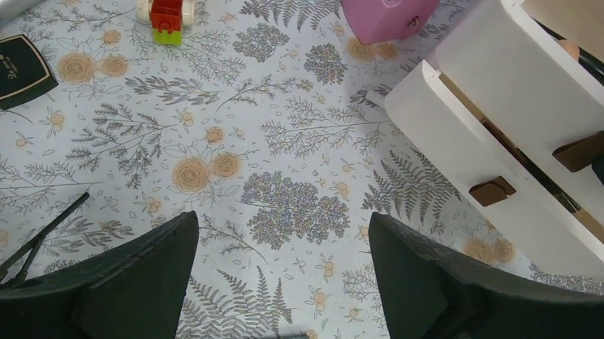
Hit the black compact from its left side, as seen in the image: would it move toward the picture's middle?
yes
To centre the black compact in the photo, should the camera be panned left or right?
left
